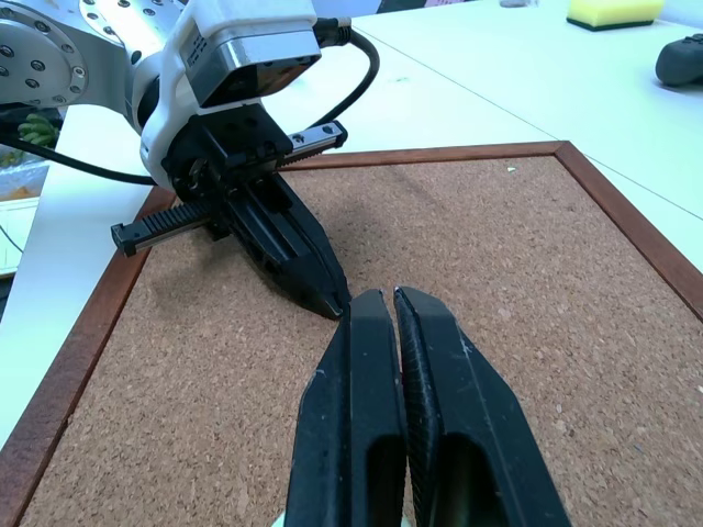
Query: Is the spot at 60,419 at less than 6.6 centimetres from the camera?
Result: No
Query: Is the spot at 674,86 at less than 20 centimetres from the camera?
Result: No
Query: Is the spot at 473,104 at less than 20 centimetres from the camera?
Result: No
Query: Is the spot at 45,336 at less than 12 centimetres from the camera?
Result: No
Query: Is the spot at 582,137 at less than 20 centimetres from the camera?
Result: No
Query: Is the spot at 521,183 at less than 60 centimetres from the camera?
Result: Yes
